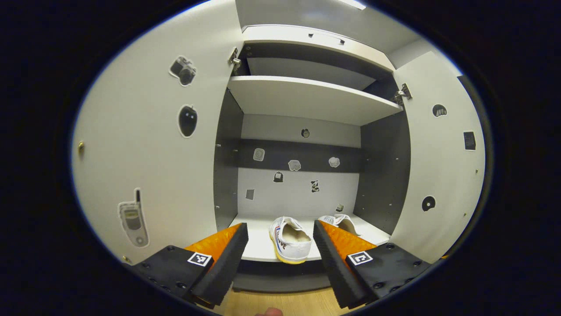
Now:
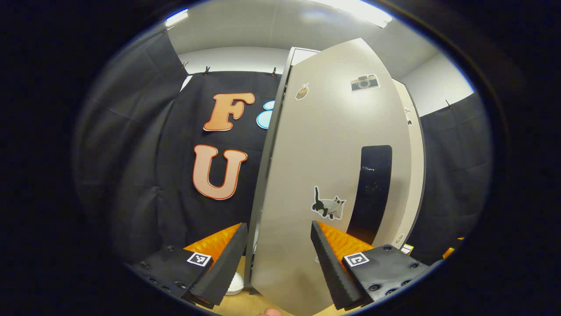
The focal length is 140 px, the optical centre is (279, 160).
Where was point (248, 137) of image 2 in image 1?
hidden
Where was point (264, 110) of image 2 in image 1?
hidden
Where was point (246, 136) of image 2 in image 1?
hidden
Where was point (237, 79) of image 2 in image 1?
hidden
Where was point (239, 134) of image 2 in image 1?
hidden
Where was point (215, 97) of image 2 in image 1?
hidden
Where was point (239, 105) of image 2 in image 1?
hidden
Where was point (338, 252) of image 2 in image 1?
on the gripper
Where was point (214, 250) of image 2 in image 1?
on the gripper
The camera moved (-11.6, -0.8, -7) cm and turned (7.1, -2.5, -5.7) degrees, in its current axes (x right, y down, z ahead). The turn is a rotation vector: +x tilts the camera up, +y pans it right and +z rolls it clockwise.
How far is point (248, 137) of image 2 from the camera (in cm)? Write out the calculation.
Match in image 1: hidden, so can't triangulate
Depth by eye ≈ 74.2 cm
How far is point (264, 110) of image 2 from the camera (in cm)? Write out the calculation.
Match in image 1: hidden, so can't triangulate
Depth by eye ≈ 77.5 cm
